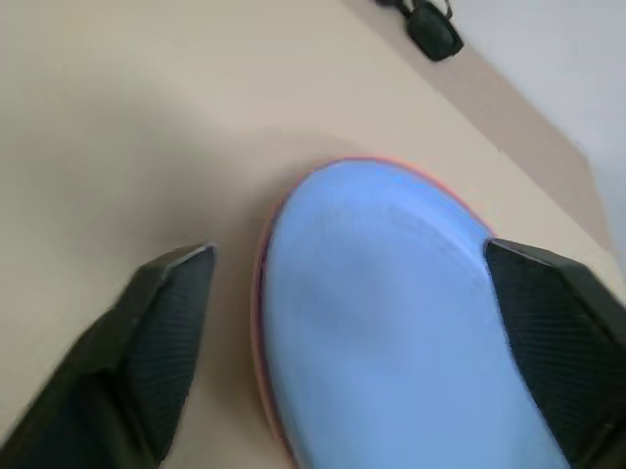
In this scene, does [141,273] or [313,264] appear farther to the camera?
[313,264]

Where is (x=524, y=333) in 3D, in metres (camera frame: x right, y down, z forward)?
(0.046, 0.021, 0.083)

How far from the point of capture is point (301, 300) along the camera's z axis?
163 millimetres

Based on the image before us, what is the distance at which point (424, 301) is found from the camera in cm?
21.8

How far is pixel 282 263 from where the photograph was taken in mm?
159

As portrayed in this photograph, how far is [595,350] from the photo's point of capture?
2.48 inches

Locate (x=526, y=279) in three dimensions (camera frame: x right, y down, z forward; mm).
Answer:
(45, 10, 82)

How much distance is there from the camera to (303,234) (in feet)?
0.59

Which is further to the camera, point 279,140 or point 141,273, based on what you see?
point 279,140

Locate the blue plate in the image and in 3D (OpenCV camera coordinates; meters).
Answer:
(391, 322), at (0.040, 0.044, 0.195)

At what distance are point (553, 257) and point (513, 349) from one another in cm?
2.4

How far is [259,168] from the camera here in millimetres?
207

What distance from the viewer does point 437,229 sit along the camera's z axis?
250 millimetres

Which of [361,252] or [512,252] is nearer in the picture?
[512,252]

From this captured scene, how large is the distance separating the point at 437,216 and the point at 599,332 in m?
0.19

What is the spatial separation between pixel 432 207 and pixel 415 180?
2.2cm

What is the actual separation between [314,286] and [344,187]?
0.06 m

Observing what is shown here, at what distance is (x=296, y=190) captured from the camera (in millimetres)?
180
